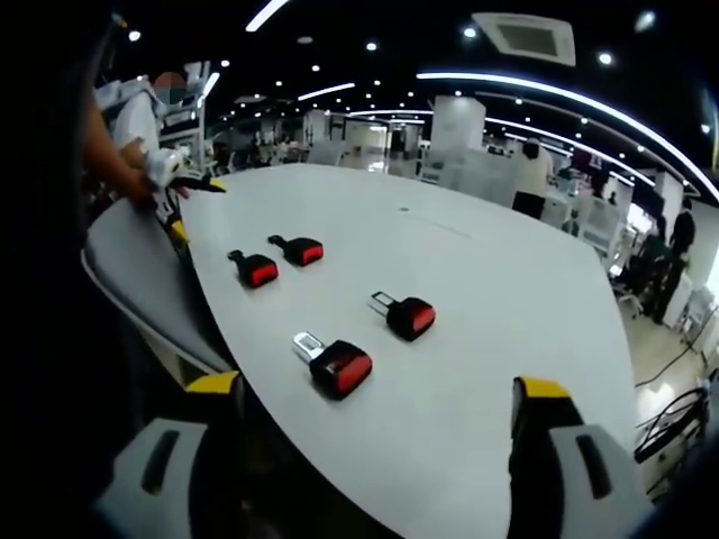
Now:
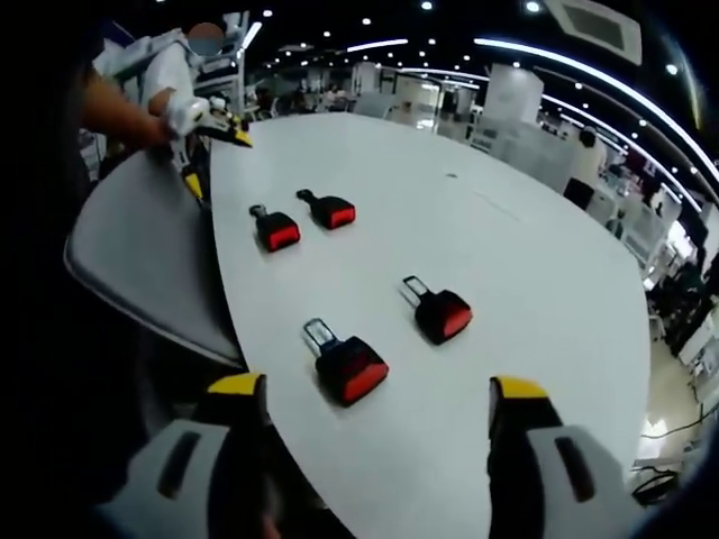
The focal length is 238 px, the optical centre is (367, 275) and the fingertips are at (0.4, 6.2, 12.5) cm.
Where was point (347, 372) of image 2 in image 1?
[337, 367]
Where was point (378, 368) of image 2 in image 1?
[362, 361]
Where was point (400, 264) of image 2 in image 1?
[367, 283]
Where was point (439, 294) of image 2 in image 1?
[404, 302]
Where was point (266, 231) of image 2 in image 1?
[247, 270]
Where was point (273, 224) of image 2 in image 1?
[252, 264]
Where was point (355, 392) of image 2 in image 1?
[346, 384]
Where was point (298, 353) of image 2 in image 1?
[291, 363]
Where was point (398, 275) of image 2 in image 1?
[366, 293]
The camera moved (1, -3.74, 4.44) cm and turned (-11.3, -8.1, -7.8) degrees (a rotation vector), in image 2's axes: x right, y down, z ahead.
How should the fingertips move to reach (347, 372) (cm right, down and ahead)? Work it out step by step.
Same point in image 1: (337, 367)
Lens distortion: small
With the camera's turn undone = (337, 367) rotated by (11.3, 8.1, 7.8) degrees = (363, 313)
Parallax in y = 313 - 372 = -59 px
Pixels from centre = 313 - 275 = 38 px
Depth = (focal length * move down - pixels from centre * move ahead) / parallax = (238 * (-3.74) - 38 * 4.44) / (-59) = (-890.12 - 168.72) / (-59) = -1058.84 / (-59) = 17.9 cm
Right of the camera: about -1.6 cm
Down from the camera: about 7.9 cm
From the fingertips = (right, down, depth) - fingertips = (-1.6, 7.9, 17.9) - (0.4, 6.2, 12.5) = (-2.0, 1.7, 5.4) cm
Is that point where the fingertips would close? no
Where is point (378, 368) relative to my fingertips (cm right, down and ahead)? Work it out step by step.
Same point in image 1: (362, 361)
Lens distortion: small
With the camera's turn undone = (362, 361) rotated by (11.3, 8.1, 7.8) degrees = (387, 312)
Parallax in y = 312 - 368 = -56 px
Pixels from centre = 312 - 275 = 37 px
Depth = (focal length * move down - pixels from centre * move ahead) / parallax = (238 * (-3.74) - 37 * 4.44) / (-56) = (-890.12 - 164.28) / (-56) = -1054.4 / (-56) = 18.8 cm
Right of the camera: about 0.9 cm
Down from the camera: about 7.8 cm
From the fingertips = (right, down, depth) - fingertips = (0.9, 7.8, 18.8) - (0.4, 6.2, 12.5) = (0.5, 1.6, 6.3) cm
Is that point where the fingertips would close? no
